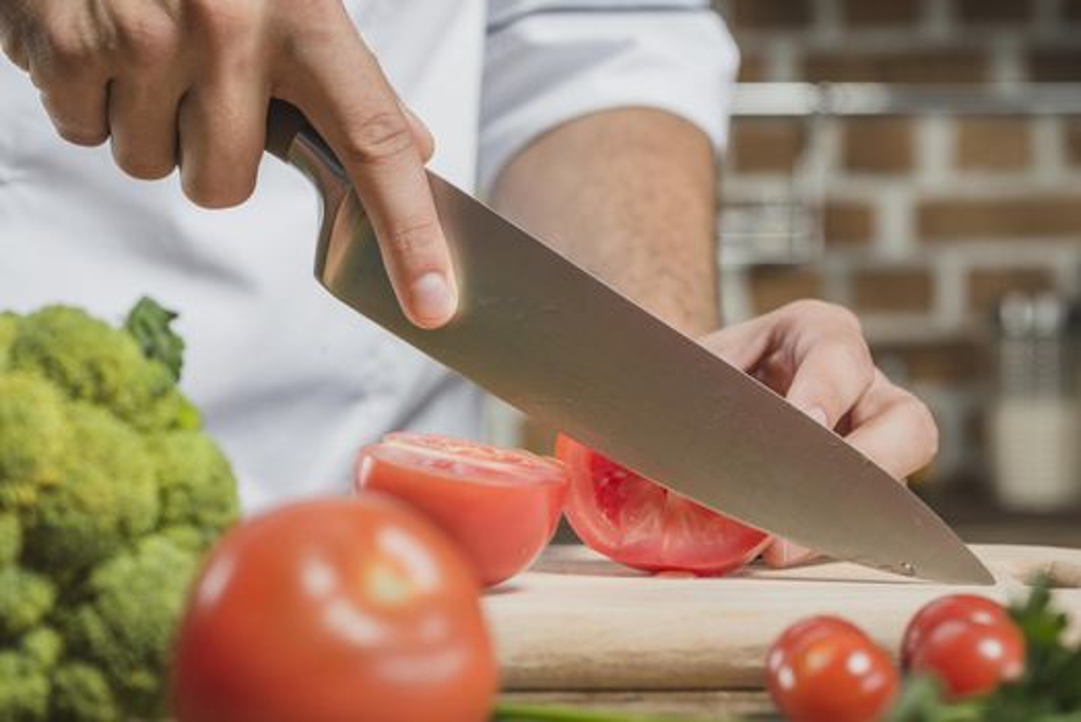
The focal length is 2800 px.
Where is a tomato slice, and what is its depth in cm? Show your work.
Location: (648, 520)
Endpoints: (555, 452), (747, 562)
Span in pixels = √((747 - 555)² + (562 - 452)²) = 221 px
Actual span ≈ 6.4 cm
Distance = focal length × actual span / span in pixels = 2800 × 6.4 / 221 = 81.1 cm
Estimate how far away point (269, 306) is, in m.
0.93
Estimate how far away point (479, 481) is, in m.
0.75
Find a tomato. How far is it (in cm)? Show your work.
Location: (473, 496)
Endpoints: (362, 450), (553, 531)
Span in pixels = √((553 - 362)² + (531 - 450)²) = 207 px
Actual span ≈ 5.6 cm
Distance = focal length × actual span / span in pixels = 2800 × 5.6 / 207 = 75.7 cm
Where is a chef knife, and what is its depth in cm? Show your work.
Location: (626, 380)
Endpoints: (267, 145), (991, 578)
Span in pixels = √((991 - 267)² + (578 - 145)²) = 844 px
Actual span ≈ 23.6 cm
Distance = focal length × actual span / span in pixels = 2800 × 23.6 / 844 = 78.3 cm
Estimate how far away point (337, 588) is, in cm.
56.0
